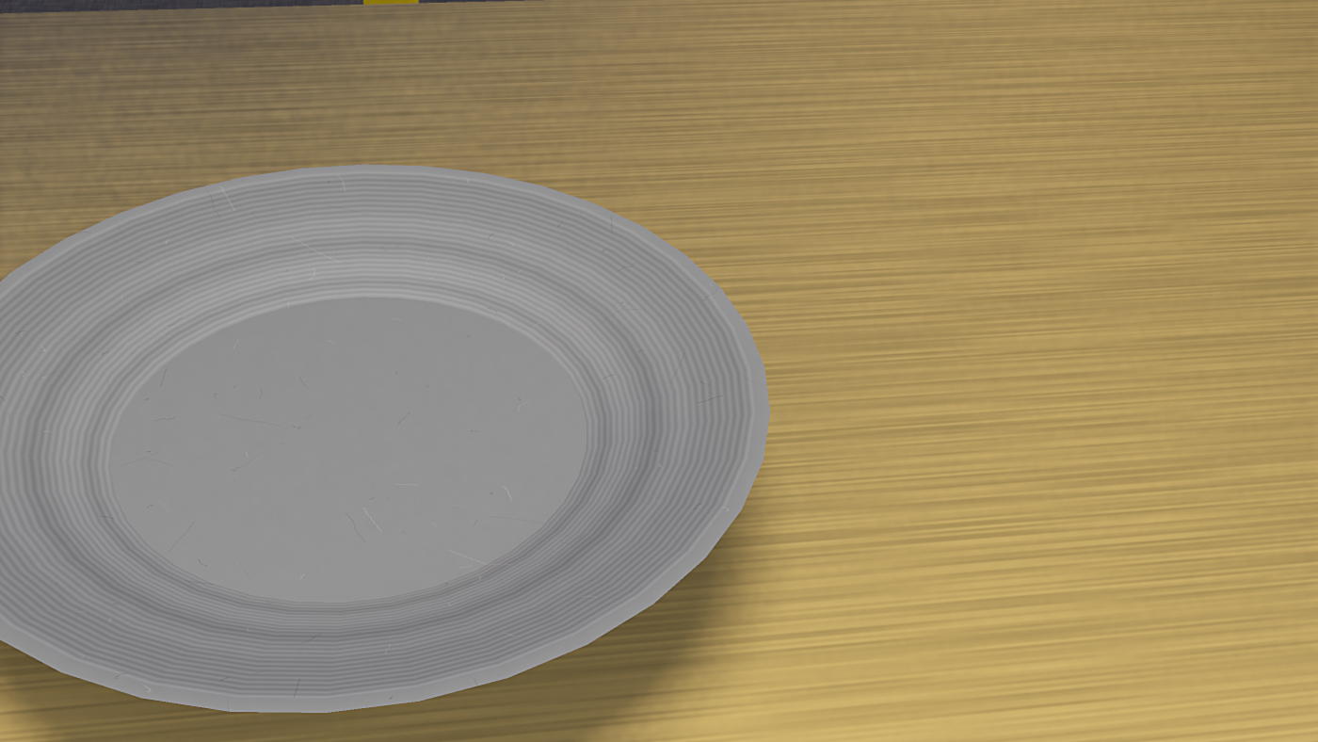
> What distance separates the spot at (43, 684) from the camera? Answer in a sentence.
The image puts the spot at (43, 684) at a depth of 28.9 cm.
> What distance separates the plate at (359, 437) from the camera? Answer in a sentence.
In this image, the depth of the plate at (359, 437) is roughly 34.2 cm.
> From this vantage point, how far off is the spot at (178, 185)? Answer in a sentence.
The depth of the spot at (178, 185) is 42.7 cm.
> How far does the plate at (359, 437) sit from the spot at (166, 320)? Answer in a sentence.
The straight-line distance between the spot at (166, 320) and the plate at (359, 437) is 6.2 cm.
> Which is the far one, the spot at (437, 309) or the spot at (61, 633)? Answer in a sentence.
Checking the spot at (437, 309) against the spot at (61, 633), the farther from the camera turns out to be the spot at (437, 309).
